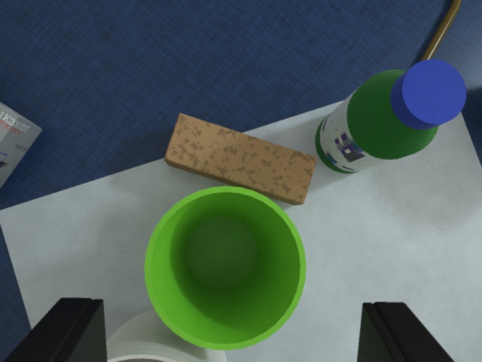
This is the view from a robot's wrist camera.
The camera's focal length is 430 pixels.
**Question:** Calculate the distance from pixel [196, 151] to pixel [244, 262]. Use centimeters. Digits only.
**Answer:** 9

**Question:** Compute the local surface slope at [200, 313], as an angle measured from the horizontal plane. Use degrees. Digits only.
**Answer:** 83

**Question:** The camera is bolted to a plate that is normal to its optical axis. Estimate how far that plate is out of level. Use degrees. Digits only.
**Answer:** 6

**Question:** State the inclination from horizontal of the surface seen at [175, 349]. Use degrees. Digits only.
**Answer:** 90

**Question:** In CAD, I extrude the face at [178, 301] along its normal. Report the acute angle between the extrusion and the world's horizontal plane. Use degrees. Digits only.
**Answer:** 7

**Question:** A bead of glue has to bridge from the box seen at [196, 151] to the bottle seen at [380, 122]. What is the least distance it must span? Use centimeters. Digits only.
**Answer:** 1

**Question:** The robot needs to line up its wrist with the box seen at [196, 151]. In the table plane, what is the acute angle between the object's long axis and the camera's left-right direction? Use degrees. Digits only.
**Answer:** 17

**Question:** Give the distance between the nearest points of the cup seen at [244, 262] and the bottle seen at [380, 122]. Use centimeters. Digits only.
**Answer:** 6

